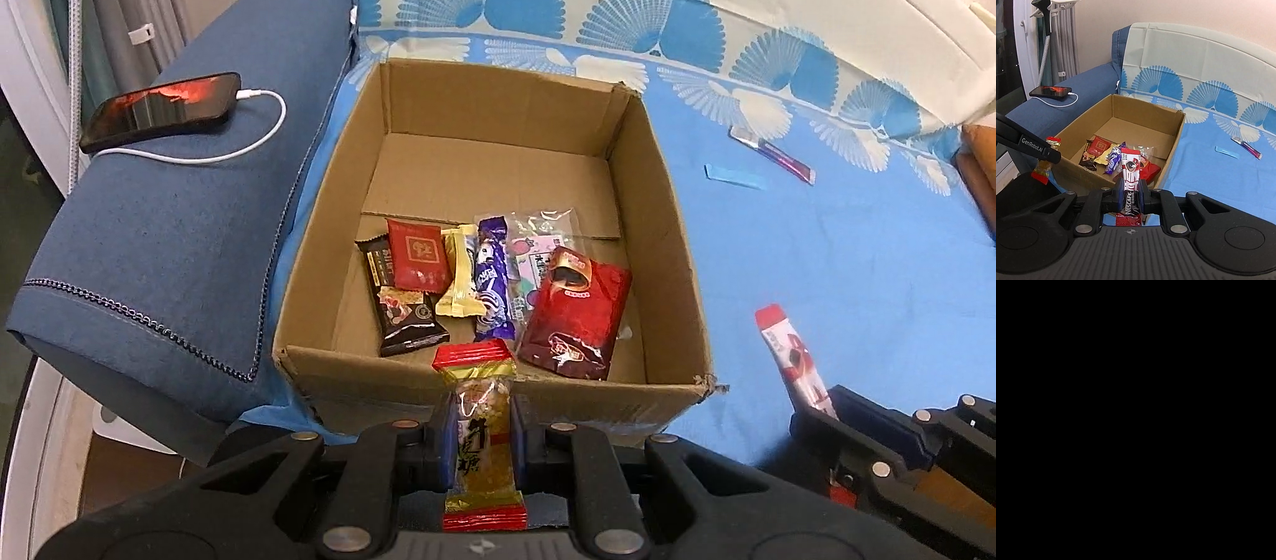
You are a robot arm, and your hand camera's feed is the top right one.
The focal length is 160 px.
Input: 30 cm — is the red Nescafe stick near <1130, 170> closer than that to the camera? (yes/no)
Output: yes
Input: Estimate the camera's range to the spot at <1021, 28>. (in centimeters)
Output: approx. 69.1 cm
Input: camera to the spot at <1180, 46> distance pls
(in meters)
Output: approx. 0.645 m
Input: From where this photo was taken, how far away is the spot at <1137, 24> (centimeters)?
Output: approx. 67.4 cm
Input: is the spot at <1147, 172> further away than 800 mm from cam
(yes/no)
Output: no
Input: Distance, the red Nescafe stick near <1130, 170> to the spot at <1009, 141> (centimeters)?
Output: approx. 11.2 cm
